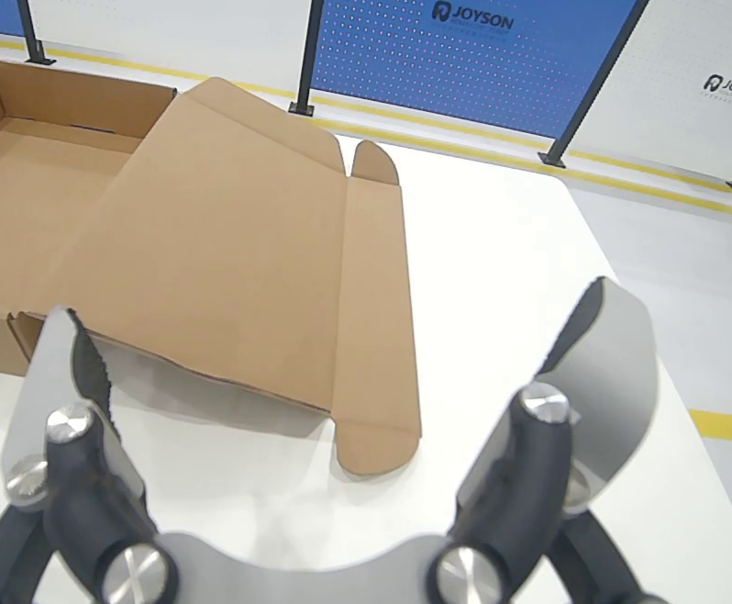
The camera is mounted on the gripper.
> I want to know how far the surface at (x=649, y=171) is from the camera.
8.8 feet
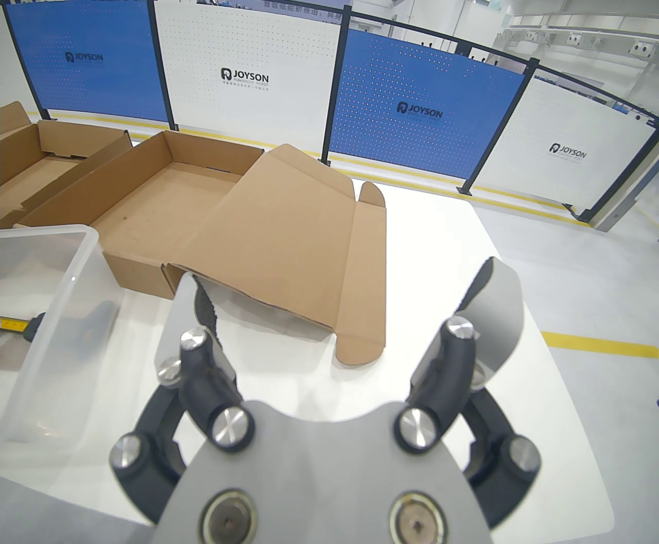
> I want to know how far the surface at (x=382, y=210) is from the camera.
1.7 feet
